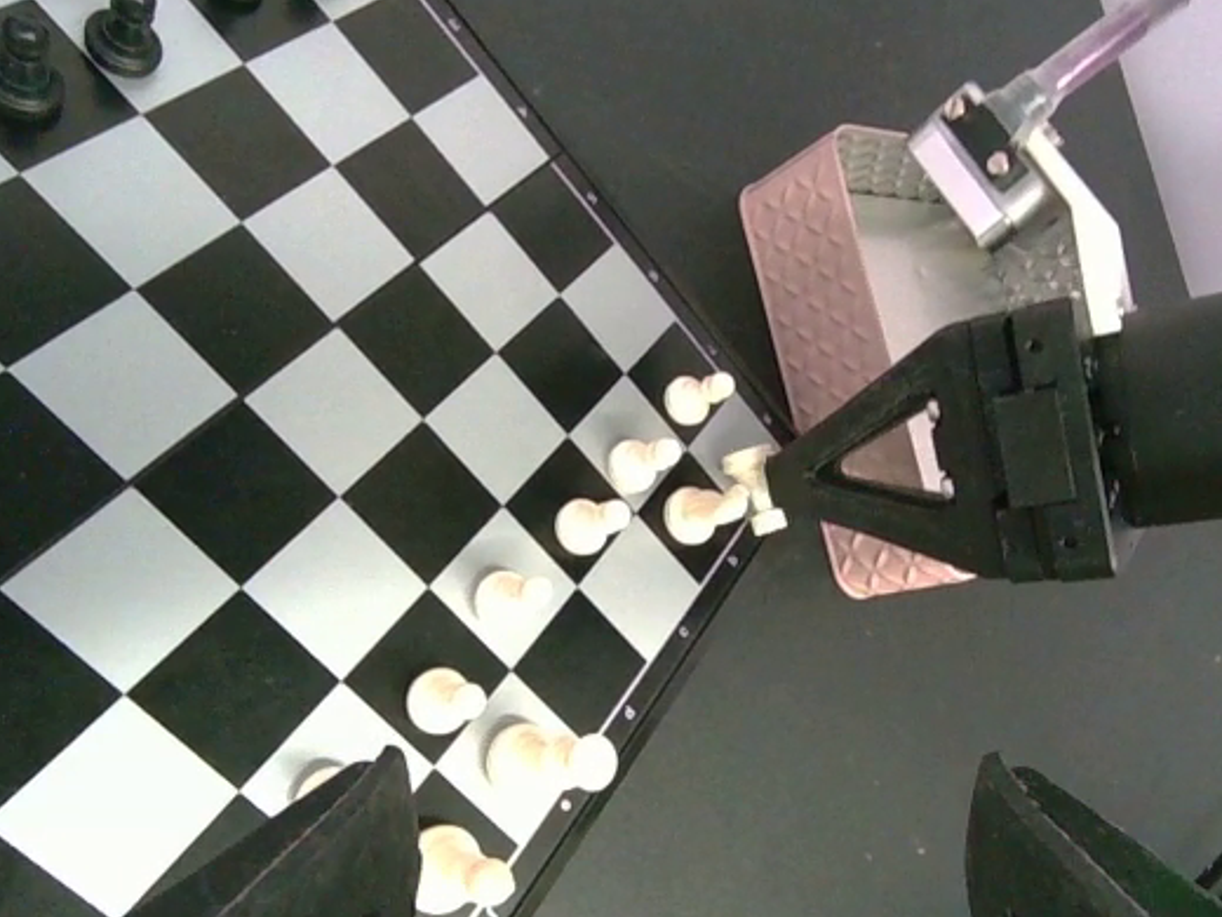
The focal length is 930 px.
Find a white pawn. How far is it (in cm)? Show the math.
Location: (442, 699)
Edge pixels: (417, 727), (463, 681)
Size in pixels = sqrt((463 - 417)^2 + (727 - 681)^2) = 65 px
True size: about 1.6 cm
Distance = focal length * true size / size in pixels = 930 * 1.6 / 65 = 22.9 cm
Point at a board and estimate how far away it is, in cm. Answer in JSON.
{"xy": [297, 330], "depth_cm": 22.8}
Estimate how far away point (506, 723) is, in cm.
24.1
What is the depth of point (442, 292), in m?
0.256
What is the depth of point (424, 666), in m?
0.230
